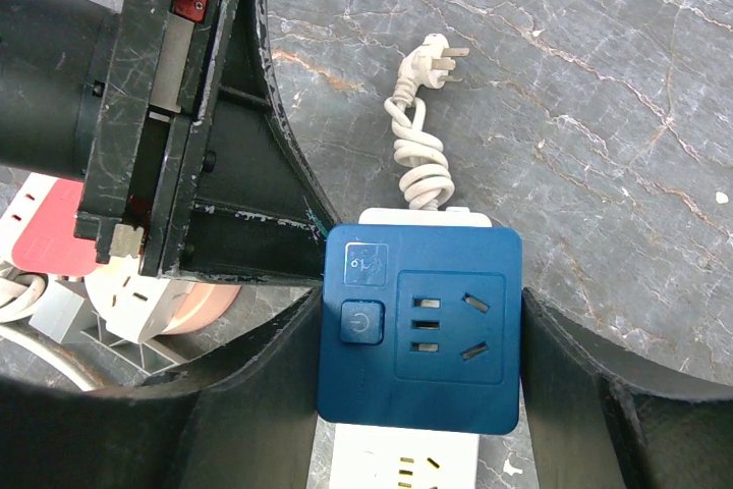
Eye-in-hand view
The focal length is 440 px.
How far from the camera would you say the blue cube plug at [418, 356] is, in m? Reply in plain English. The depth is 0.13 m.
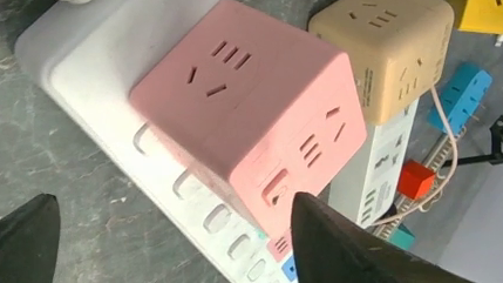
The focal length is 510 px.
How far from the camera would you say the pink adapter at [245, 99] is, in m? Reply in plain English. The depth is 0.17 m.
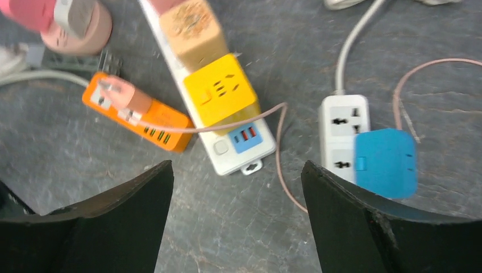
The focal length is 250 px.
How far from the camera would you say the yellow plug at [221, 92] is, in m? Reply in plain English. The depth is 0.24 m.
